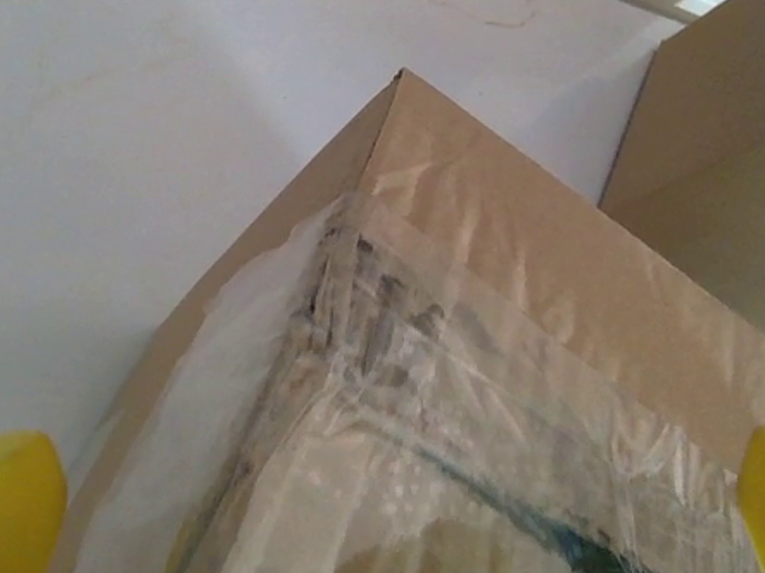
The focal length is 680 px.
Q: Would the fingertips move past the cardboard at <474, 220> with the gripper advancing 0.03 m?
A: no
Q: Please indicate whether the cardboard at <474, 220> is to the left or right of the robot's gripper in the image.
A: right
